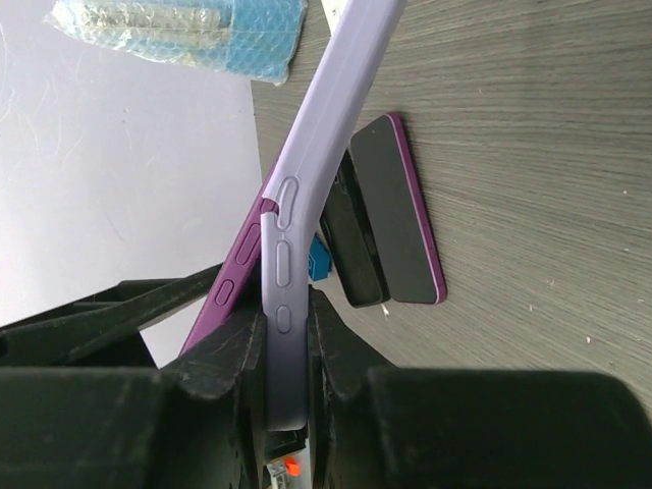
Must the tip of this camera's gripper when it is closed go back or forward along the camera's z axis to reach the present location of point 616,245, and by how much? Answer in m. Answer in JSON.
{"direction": "forward", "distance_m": 0.060}

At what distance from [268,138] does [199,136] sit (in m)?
0.142

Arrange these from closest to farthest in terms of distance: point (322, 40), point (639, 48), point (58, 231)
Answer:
point (639, 48), point (322, 40), point (58, 231)

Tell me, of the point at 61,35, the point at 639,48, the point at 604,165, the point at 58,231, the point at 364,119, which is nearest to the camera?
the point at 639,48

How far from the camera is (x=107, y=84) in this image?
1.935 ft

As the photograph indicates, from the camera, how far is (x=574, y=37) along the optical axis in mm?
204

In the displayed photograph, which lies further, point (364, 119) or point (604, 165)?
point (364, 119)

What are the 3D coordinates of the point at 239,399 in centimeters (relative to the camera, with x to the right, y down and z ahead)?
(-1.3, 2.3, 6.5)

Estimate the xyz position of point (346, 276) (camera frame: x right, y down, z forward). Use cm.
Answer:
(2.0, 3.3, 45.8)

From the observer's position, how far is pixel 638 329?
0.686 feet

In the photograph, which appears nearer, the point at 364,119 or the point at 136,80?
the point at 364,119

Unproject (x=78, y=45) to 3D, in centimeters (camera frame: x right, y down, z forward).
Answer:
(-32.9, -26.5, 56.1)

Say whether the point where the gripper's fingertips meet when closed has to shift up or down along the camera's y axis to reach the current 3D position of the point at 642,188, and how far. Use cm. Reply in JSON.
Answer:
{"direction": "up", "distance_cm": 4.1}

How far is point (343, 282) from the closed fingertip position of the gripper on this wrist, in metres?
0.314

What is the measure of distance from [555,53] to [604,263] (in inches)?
4.00

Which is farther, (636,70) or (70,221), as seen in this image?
(70,221)

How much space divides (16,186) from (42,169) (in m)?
0.041

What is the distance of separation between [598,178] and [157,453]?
22.7 centimetres

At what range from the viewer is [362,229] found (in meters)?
0.396

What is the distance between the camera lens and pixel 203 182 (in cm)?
69.3

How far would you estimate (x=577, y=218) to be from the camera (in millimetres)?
223

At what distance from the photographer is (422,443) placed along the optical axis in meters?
0.032

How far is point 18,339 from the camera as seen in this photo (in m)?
0.138

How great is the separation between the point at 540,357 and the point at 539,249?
6.5 centimetres

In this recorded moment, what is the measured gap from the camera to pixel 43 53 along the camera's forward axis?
0.546 meters

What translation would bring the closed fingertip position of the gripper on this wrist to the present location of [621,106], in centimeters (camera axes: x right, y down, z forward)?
(13.8, -7.6, 4.4)

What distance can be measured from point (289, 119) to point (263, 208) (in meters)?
0.421
